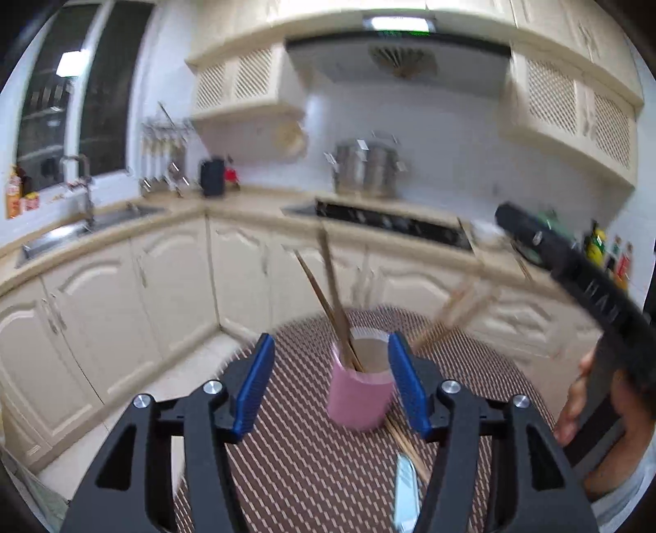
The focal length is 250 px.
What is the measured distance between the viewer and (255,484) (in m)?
0.202

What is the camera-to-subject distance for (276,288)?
1.097 meters

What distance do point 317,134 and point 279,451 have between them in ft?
4.977

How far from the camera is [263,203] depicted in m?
1.192

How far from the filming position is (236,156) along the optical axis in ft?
5.339

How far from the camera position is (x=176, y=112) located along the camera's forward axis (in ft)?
3.886

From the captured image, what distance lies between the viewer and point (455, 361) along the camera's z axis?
1.373ft

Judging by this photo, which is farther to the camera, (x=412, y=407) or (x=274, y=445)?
(x=274, y=445)

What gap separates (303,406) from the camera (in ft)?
1.049

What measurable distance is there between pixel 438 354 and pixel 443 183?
40.76 inches

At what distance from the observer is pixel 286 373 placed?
0.373m

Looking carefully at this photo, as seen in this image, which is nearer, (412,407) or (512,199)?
(412,407)

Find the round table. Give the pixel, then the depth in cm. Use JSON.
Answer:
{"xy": [295, 472], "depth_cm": 22.6}

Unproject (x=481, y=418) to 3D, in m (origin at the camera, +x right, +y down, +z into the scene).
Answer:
(0.050, 0.047, 0.062)

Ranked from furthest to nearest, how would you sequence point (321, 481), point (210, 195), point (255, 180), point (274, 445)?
point (255, 180)
point (210, 195)
point (274, 445)
point (321, 481)

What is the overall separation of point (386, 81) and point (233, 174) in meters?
1.163

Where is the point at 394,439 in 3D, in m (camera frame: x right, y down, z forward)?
(0.085, 0.218, 0.274)

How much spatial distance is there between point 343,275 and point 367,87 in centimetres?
107.4
